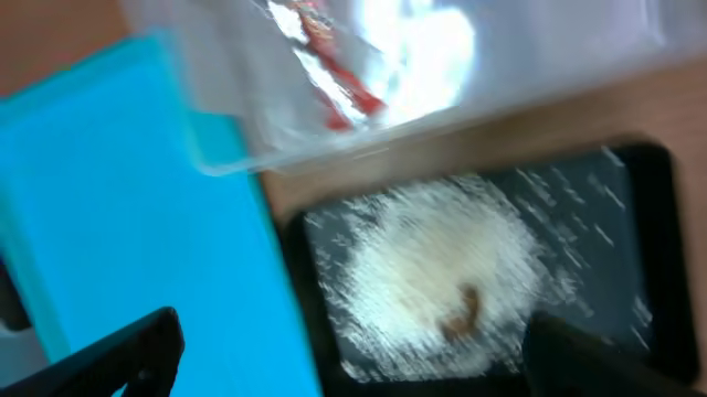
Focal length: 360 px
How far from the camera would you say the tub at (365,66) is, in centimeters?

~28.0 cm

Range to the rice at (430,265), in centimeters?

~29.5 cm

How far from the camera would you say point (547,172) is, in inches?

~10.6 in

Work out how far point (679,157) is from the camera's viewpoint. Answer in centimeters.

~25.2 cm

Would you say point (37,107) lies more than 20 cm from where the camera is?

Yes

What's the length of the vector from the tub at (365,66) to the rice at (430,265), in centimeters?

~16.8 cm

